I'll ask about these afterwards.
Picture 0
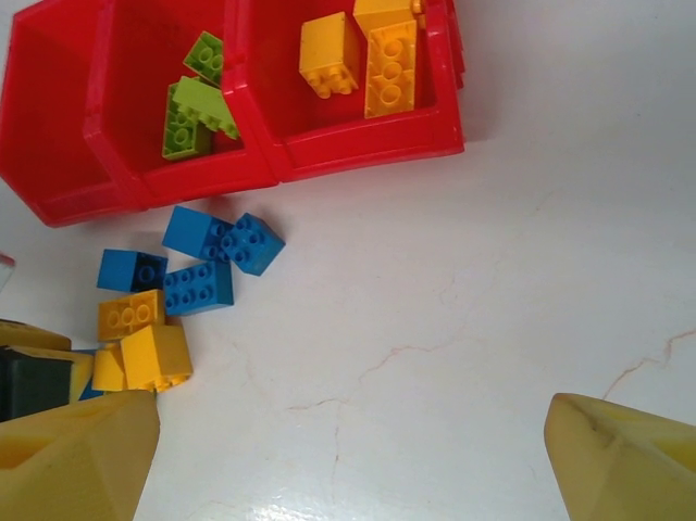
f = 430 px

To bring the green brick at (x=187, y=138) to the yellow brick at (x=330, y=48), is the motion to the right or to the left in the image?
right
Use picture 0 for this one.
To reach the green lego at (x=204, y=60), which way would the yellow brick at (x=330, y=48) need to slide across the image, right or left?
left
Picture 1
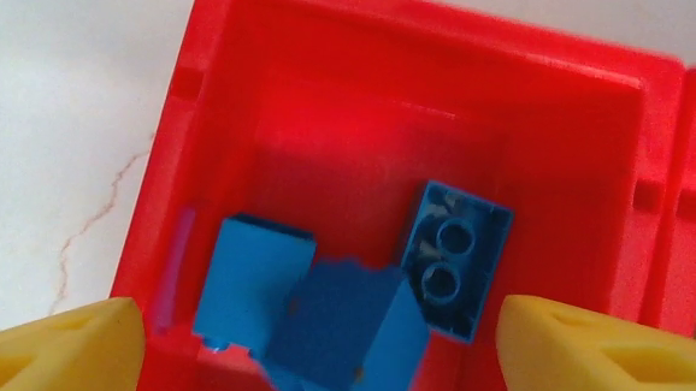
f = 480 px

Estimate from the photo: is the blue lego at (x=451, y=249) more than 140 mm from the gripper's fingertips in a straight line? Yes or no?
No
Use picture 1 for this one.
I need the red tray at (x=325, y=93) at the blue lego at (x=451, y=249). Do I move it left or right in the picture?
right
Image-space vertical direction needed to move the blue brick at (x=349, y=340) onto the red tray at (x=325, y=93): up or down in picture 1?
up
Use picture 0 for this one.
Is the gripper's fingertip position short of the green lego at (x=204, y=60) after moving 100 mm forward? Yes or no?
Yes
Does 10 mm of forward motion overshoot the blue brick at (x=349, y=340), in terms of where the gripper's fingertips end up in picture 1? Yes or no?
No
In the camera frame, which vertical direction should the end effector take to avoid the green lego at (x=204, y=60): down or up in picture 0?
down
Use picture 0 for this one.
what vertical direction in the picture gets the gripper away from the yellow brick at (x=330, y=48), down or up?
down
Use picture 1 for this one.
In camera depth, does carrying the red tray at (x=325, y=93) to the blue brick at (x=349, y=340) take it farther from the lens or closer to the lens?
closer
